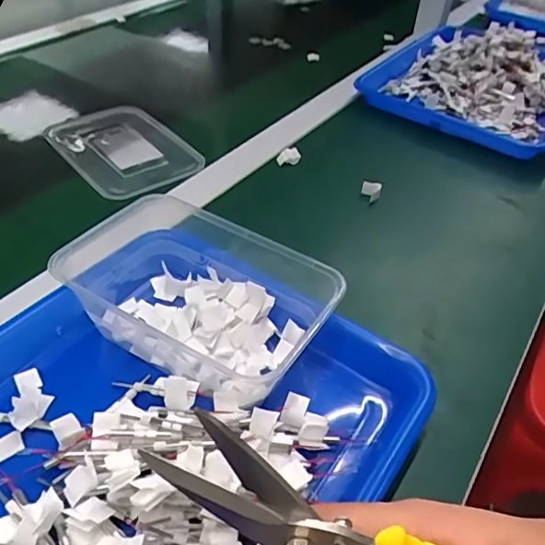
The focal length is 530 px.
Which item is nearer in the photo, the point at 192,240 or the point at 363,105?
the point at 192,240

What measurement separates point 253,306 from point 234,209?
0.719 ft

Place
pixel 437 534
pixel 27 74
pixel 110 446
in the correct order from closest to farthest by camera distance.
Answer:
pixel 437 534, pixel 110 446, pixel 27 74

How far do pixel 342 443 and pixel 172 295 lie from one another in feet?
0.539

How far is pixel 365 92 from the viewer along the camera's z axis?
650 millimetres

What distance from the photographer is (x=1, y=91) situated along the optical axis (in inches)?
29.44

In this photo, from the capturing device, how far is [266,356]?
35.7 cm

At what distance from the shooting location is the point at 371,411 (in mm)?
338

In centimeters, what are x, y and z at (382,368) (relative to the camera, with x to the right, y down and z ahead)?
(7.3, 6.4, 35.0)

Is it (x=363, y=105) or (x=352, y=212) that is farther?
(x=363, y=105)

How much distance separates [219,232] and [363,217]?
0.587 ft

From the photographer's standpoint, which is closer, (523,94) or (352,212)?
(352,212)

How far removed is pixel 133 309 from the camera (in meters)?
0.383

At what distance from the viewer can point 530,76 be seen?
70.2 cm

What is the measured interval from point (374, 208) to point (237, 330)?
0.224 metres

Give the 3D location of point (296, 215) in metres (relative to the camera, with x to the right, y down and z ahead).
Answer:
(0.024, -0.057, 0.528)

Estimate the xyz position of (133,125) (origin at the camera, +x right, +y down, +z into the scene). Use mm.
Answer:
(-161, -170, 613)

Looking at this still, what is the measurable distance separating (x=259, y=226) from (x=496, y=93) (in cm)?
38.8

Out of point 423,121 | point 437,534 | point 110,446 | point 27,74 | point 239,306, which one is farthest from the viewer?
point 27,74

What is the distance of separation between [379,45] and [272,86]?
0.185 m

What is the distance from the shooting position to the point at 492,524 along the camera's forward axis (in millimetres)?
199

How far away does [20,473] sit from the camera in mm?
295

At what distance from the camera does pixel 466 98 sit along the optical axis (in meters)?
0.673
